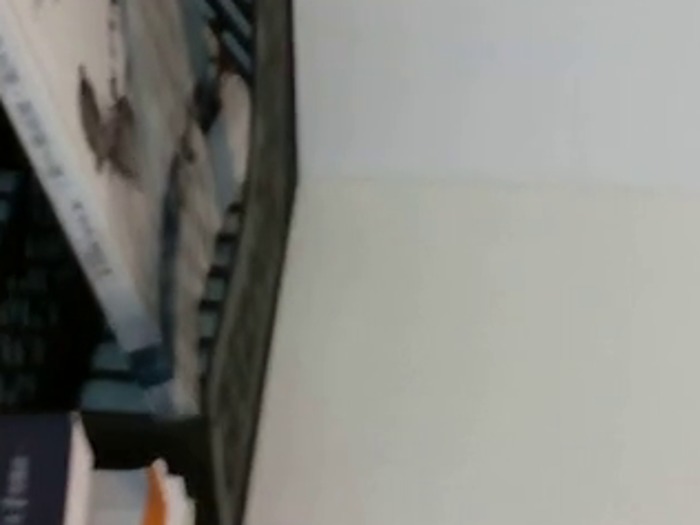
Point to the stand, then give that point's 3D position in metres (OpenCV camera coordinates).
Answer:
(264, 94), at (-0.032, -0.062, 0.498)

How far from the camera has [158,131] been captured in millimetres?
524

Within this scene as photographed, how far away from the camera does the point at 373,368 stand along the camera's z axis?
543 millimetres

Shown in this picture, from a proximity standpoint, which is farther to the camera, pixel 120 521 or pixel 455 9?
pixel 455 9

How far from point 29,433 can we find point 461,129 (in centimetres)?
31.4

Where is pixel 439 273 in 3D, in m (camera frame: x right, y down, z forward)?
(0.039, 0.005, 0.589)

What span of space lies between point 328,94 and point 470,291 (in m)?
0.114

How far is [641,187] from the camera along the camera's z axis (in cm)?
63.7

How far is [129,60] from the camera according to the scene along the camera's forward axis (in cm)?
49.7

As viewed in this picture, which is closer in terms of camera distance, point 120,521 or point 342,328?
point 120,521

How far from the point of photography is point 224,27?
23.02 inches

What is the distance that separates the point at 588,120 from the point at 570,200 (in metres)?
0.037

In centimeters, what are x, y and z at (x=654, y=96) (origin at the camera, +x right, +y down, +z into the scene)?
(13.2, -7.2, 60.7)

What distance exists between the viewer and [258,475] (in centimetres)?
49.9

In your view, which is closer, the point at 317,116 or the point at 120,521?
the point at 120,521

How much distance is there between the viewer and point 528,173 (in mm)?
637

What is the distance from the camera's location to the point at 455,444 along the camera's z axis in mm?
513
